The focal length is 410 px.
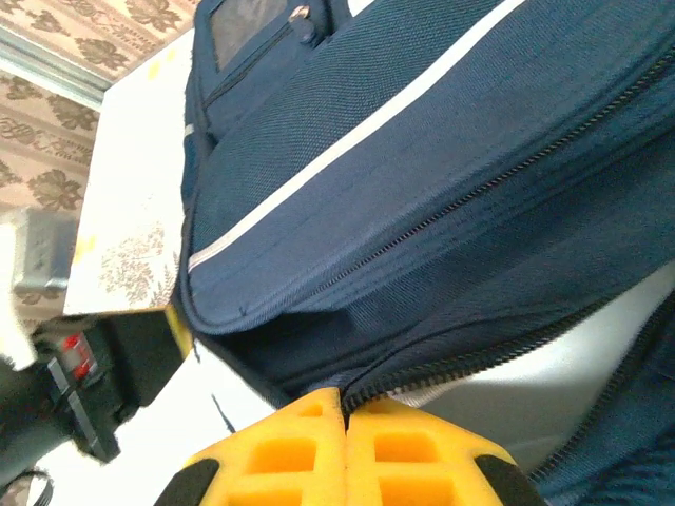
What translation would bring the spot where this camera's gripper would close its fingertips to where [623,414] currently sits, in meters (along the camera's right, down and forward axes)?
(0.116, 0.032, 0.075)

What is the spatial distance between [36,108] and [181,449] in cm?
57.4

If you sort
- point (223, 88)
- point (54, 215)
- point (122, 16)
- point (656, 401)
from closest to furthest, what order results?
1. point (656, 401)
2. point (54, 215)
3. point (223, 88)
4. point (122, 16)

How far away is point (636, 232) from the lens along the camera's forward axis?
0.14m

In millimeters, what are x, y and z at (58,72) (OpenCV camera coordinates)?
(-430, -275, 620)

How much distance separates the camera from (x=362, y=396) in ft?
0.27

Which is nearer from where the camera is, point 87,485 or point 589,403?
point 589,403

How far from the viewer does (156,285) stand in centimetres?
42.6

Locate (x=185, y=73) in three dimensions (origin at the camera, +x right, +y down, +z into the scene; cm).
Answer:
(-18.5, -21.3, 48.5)

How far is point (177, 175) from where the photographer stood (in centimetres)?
44.5

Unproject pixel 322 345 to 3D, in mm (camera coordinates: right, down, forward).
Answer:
(-10, 48, 215)

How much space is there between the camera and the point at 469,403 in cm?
21.5

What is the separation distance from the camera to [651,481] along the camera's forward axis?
6.18 inches

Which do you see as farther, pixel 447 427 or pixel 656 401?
pixel 656 401

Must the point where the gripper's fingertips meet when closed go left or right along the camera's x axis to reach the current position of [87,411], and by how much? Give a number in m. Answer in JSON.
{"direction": "left", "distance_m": 0.125}

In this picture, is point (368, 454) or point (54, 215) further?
point (54, 215)

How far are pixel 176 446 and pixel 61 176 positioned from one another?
1.636 ft

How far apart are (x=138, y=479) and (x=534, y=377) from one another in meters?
0.36

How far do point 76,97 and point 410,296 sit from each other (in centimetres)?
70.3

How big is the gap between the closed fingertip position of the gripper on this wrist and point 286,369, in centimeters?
14.3

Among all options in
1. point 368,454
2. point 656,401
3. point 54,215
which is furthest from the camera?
point 54,215

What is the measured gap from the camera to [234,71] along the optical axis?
0.38 meters

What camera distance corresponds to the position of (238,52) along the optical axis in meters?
0.39

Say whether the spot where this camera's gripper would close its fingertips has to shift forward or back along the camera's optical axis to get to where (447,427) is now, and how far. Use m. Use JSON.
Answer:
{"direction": "back", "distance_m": 0.021}

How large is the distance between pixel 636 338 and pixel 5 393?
282 millimetres

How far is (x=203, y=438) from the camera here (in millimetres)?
335

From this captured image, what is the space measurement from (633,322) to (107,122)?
0.67m
